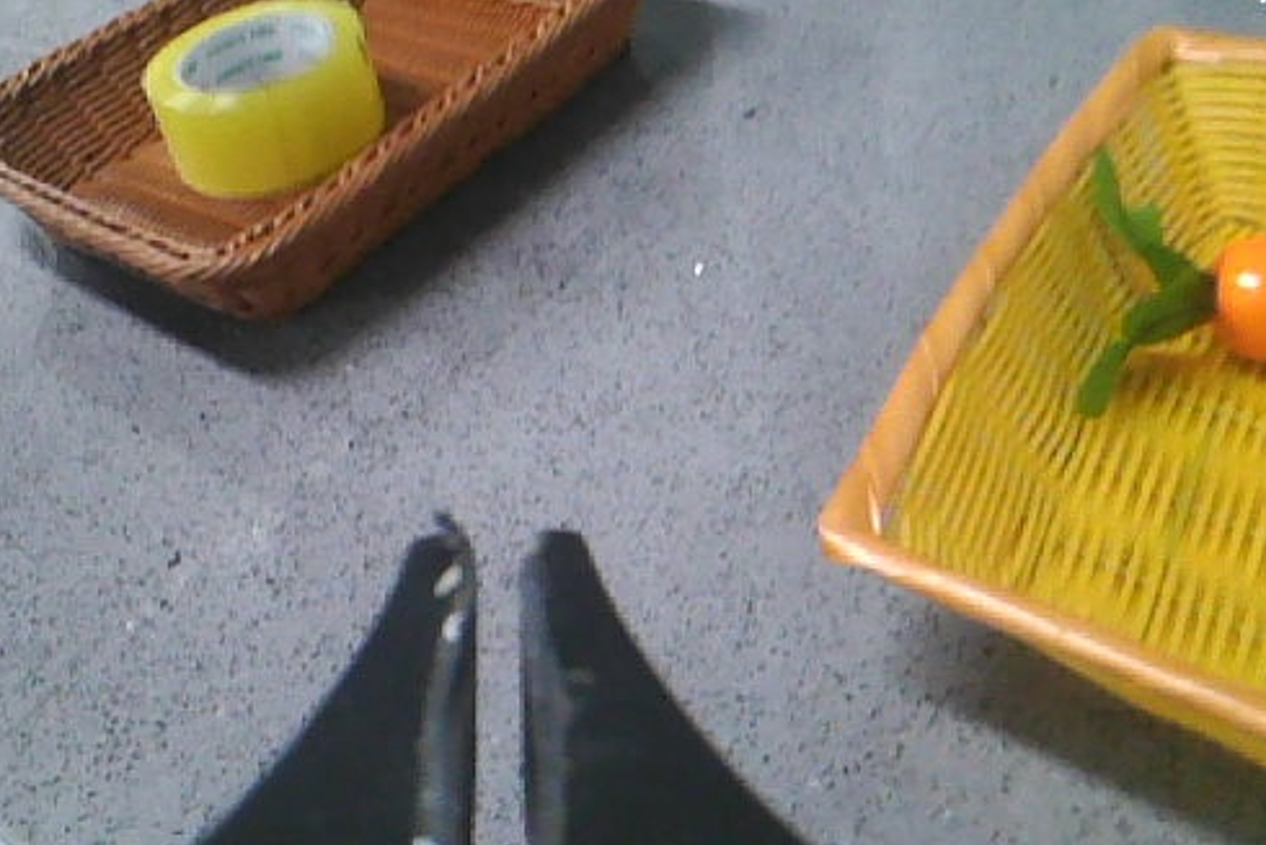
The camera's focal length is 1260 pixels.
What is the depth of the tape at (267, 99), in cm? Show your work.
Physical size ≈ 10.6 cm
Opposite edges: (165, 137), (368, 59)
Apparent size = sqrt((368 - 165)^2 + (137 - 59)^2) = 217 px
Distance = focal length * physical size / apparent size = 1260 * 10.6 / 217 = 61.5 cm
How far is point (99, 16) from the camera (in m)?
0.872
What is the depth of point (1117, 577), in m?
0.370
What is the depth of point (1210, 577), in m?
0.365
